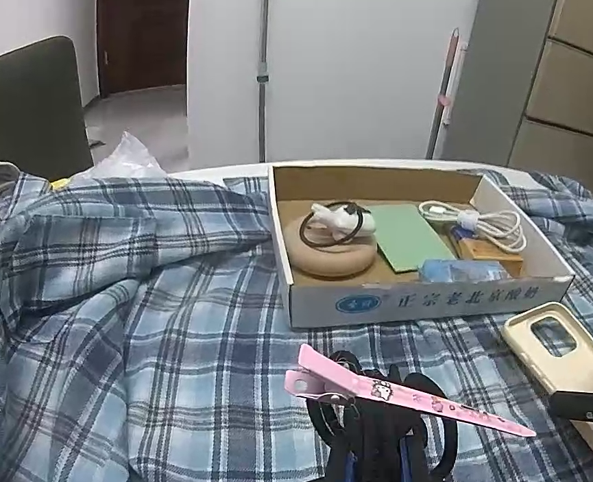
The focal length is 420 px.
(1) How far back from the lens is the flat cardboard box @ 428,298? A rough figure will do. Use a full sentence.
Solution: The depth of the flat cardboard box @ 428,298 is 0.28 m.
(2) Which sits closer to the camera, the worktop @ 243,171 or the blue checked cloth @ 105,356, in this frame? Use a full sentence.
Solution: When the worktop @ 243,171 and the blue checked cloth @ 105,356 are compared by distance to the camera, the closer is the blue checked cloth.
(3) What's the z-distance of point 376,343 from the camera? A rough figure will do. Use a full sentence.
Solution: From where the picture was taken, point 376,343 is about 0.28 m away.
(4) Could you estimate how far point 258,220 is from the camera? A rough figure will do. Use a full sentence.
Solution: In camera coordinates, point 258,220 has a depth of 0.39 m.
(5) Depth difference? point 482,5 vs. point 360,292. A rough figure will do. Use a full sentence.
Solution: Behind point 360,292, at a greater camera distance, sits point 482,5, by 0.93 m.
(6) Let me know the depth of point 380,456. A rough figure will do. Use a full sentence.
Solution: The estimated depth of point 380,456 from the camera is 0.11 m.
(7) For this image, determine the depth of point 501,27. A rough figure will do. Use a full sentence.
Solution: The estimated depth of point 501,27 from the camera is 1.10 m.
